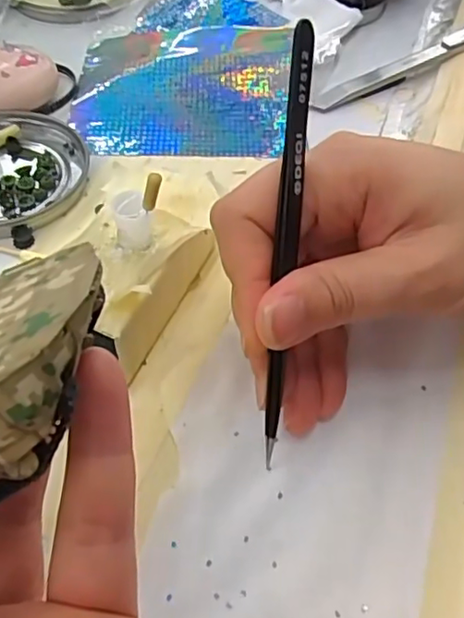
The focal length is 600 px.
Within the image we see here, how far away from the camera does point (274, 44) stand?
335mm

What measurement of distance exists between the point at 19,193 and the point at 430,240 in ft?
0.59

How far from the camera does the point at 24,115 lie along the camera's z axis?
29.3cm

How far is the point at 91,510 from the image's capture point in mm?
125

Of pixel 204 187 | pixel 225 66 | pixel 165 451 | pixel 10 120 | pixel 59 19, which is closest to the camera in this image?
pixel 165 451

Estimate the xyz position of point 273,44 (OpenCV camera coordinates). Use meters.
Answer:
(0.023, -0.150, 0.336)

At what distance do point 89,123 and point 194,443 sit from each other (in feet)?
0.61

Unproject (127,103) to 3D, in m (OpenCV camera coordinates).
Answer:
(-0.055, -0.109, 0.312)

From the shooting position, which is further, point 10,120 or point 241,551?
point 10,120

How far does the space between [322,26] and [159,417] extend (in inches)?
10.20

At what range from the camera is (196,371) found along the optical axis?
0.710 feet

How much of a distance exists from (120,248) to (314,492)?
0.10 metres

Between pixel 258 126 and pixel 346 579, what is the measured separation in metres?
0.21

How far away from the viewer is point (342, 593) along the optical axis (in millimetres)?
176

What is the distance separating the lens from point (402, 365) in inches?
8.74

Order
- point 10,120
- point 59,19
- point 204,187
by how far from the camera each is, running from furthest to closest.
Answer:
point 59,19
point 10,120
point 204,187

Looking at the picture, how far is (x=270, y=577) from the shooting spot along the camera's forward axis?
177 millimetres

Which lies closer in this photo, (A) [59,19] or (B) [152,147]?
(B) [152,147]

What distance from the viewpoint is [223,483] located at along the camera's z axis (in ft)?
0.63

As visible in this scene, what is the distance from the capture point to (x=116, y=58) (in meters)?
0.34

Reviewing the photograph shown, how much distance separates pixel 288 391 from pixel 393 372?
0.150 ft

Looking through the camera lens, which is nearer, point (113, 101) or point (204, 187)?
point (204, 187)

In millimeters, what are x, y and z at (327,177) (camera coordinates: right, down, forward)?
(28, -39, 177)
